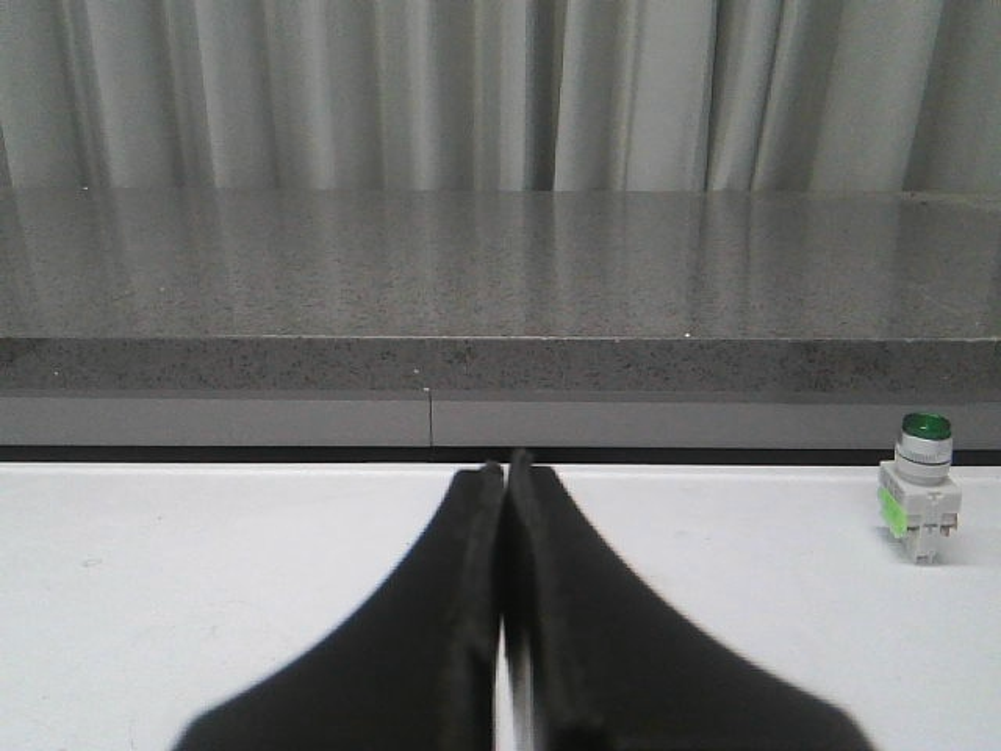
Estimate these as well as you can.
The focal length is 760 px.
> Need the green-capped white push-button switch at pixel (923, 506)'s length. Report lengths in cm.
8.5 centimetres
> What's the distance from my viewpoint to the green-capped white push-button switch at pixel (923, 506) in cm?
42.2 centimetres
